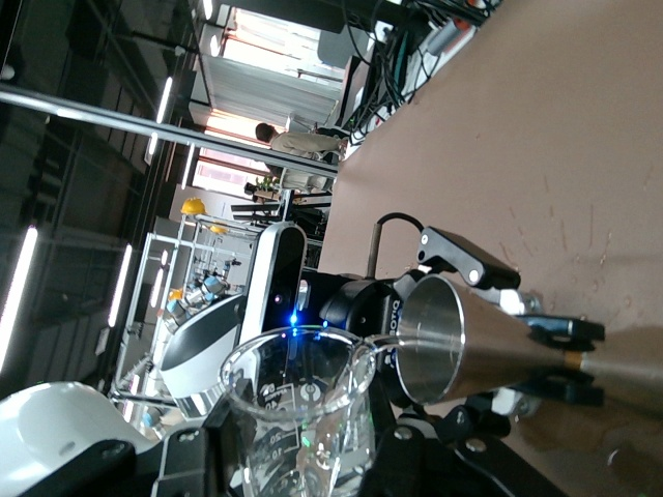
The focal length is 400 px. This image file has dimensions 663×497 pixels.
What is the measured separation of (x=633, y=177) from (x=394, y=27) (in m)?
0.70

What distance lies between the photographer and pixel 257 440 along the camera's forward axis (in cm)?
12.9

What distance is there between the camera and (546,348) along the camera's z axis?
16.0cm

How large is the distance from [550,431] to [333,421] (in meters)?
0.25

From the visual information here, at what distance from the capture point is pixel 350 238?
1.04 meters

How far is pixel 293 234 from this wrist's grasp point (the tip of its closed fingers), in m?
0.13

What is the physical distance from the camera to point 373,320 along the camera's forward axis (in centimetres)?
27.4

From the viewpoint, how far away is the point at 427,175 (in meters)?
0.64

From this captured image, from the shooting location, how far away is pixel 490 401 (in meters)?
0.19

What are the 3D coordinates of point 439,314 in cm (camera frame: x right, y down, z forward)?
(4.3, 2.6, 16.3)

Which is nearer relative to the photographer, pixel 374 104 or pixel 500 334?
pixel 500 334

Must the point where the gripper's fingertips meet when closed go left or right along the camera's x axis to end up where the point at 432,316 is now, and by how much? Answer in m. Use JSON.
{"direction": "right", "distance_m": 0.052}

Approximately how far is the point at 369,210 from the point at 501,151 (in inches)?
19.06

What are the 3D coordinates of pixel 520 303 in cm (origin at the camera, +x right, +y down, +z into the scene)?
(8.6, 2.5, 18.4)

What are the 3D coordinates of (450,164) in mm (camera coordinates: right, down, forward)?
(164, -122, 565)

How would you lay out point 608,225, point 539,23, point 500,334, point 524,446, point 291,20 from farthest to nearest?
point 291,20 > point 539,23 > point 524,446 > point 608,225 > point 500,334

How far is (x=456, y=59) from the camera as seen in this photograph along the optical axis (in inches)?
24.31

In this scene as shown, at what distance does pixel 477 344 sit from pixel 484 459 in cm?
4.6

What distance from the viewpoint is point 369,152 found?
1028 mm

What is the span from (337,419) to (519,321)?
3.45 inches

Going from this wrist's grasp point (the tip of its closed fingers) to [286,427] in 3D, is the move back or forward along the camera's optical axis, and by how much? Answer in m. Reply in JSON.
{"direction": "back", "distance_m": 0.038}

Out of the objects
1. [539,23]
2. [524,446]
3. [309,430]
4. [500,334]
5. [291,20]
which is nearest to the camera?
[309,430]

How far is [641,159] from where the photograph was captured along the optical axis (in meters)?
0.28

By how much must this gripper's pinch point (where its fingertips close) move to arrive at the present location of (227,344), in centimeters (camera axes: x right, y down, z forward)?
(-8.2, 2.2, 18.4)

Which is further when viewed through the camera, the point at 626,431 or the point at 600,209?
the point at 600,209

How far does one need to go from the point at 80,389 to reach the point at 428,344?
43.9 centimetres

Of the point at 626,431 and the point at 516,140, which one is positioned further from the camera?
the point at 516,140
